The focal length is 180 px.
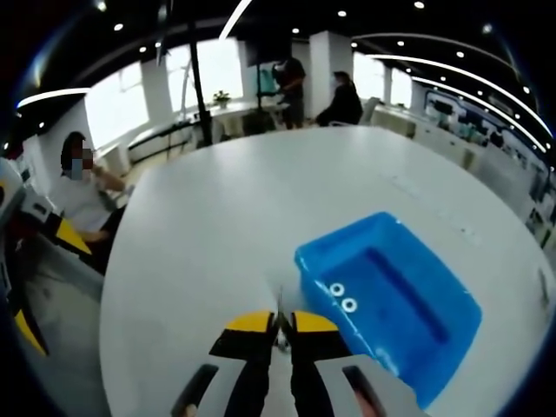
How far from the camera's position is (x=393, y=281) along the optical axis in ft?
0.567

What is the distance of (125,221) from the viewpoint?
0.286 meters

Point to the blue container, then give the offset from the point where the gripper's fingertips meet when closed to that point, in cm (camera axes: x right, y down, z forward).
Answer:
(417,322), offset (13.9, 4.5, 0.5)

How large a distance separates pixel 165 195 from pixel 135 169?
340.7 centimetres

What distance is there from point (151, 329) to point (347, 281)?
22.3 centimetres

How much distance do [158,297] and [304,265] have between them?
17.5 cm

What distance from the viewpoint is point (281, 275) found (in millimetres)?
196

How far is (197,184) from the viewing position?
0.369 m

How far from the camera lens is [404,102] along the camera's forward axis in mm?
3736

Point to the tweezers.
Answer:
(279, 305)

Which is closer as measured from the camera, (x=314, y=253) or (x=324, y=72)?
(x=314, y=253)

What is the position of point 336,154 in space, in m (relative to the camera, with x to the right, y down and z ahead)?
(0.154, -0.184, 0.469)

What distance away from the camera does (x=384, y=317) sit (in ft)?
0.475

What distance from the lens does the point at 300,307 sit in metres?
0.166

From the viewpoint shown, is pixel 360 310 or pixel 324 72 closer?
pixel 360 310

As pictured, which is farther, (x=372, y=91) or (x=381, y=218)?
(x=372, y=91)

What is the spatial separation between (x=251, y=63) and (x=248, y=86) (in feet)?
7.159

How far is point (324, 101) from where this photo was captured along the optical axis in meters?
3.009

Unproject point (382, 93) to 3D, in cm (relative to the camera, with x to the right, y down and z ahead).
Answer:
(290.7, -364.0, 370.8)
